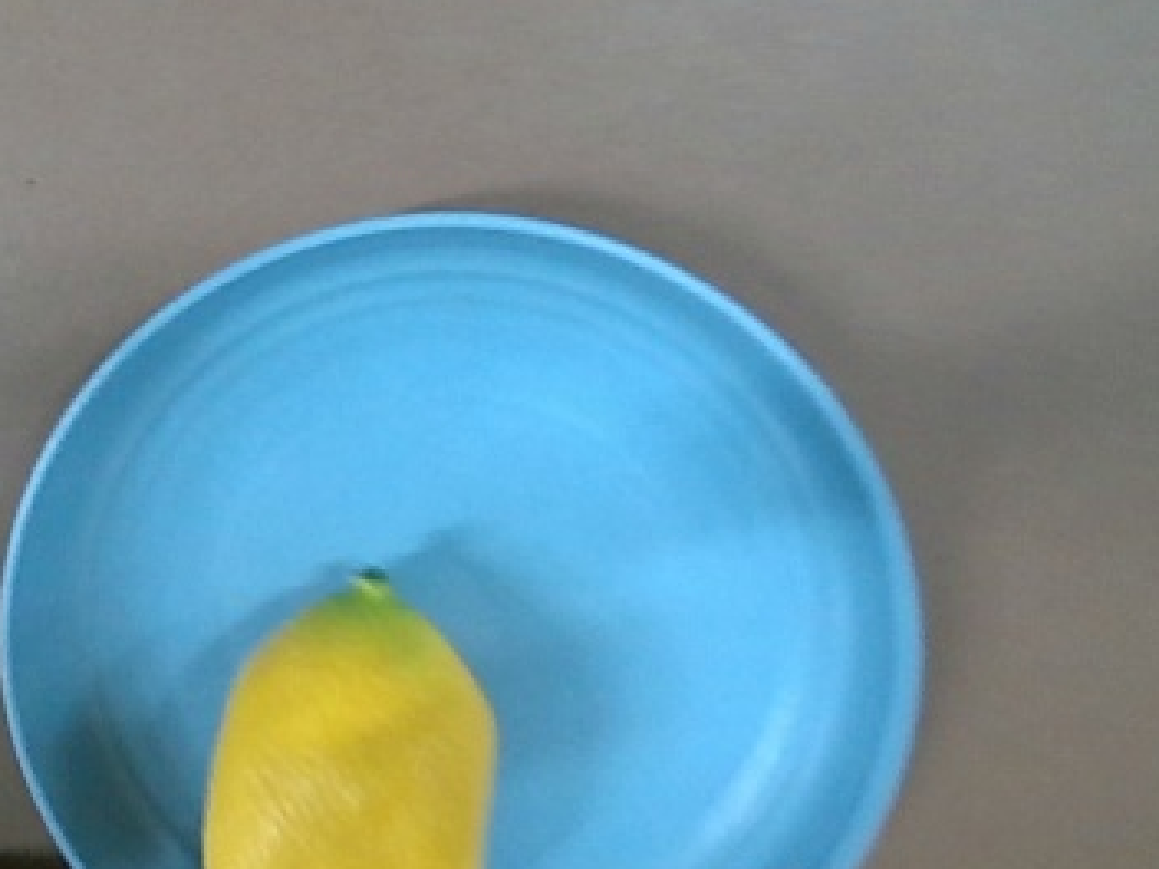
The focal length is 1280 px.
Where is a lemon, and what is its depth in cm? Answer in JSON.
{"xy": [347, 788], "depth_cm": 24.2}
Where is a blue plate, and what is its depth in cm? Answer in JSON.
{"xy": [706, 528], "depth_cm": 28.0}
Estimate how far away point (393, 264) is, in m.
0.265
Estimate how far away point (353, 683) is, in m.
0.252
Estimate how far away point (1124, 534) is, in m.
0.288
